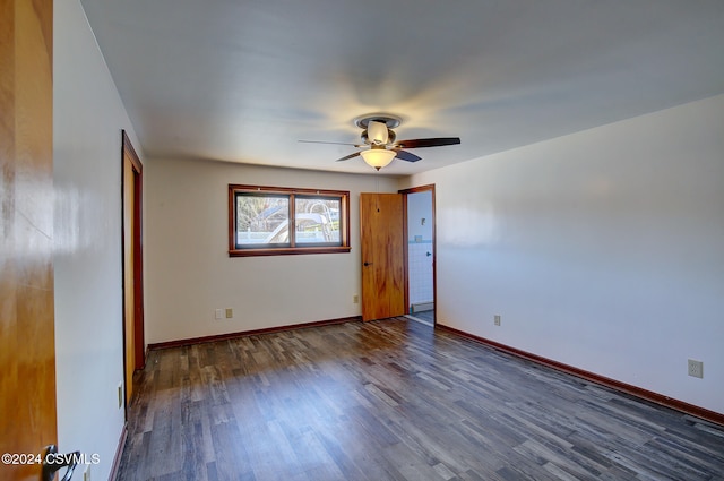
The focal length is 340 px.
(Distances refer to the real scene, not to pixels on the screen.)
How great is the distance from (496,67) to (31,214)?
7.09 feet

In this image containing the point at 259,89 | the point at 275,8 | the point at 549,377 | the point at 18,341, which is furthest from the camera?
the point at 549,377

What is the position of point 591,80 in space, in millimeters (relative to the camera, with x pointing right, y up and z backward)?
(1459, 1016, -2184)

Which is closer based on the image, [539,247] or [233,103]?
[233,103]

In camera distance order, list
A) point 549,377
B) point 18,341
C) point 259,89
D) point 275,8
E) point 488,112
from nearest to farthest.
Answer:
point 18,341 < point 275,8 < point 259,89 < point 488,112 < point 549,377

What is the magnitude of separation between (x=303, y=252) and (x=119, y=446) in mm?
3158

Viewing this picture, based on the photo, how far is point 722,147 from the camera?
246 centimetres

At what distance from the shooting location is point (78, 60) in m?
1.42

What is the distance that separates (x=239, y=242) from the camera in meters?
4.68

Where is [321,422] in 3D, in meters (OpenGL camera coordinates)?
(-0.30, -1.35, -2.53)

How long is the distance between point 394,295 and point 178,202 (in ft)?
11.4

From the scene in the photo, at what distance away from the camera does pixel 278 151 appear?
3863mm

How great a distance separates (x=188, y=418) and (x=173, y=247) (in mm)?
2293

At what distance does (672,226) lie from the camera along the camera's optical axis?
2.72 meters

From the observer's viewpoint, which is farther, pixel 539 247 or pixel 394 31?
pixel 539 247

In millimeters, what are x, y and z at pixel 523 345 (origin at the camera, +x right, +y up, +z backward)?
(1817, -1186, -3865)

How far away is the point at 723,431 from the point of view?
2346 mm

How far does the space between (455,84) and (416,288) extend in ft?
14.0

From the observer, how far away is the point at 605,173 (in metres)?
3.12

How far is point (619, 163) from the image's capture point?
3025mm

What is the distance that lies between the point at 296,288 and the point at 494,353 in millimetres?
2760

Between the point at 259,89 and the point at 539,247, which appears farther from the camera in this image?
the point at 539,247

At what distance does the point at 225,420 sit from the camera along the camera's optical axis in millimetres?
2574
